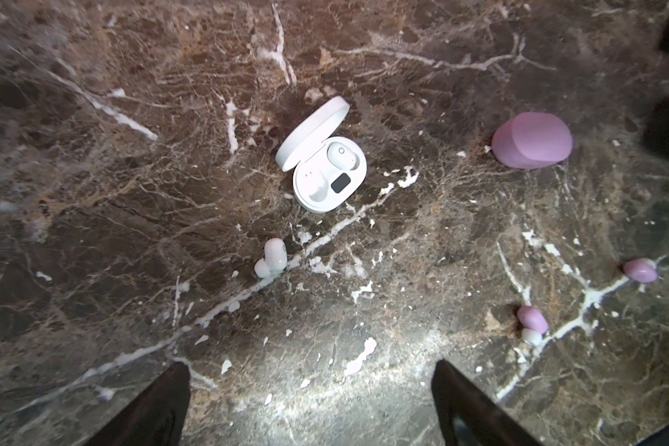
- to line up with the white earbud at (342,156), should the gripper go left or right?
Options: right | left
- right
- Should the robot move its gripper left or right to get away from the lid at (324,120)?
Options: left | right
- left
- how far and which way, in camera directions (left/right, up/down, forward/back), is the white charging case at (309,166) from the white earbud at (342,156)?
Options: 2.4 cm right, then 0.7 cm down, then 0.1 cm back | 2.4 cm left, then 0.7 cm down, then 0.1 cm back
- 2.4 cm left, then 0.7 cm down, then 0.1 cm back
